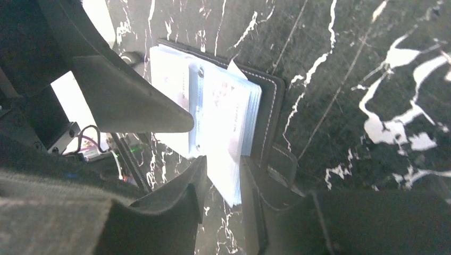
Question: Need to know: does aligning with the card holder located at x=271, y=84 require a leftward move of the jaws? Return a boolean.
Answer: false

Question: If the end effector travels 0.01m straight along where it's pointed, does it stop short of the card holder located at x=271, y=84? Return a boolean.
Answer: true

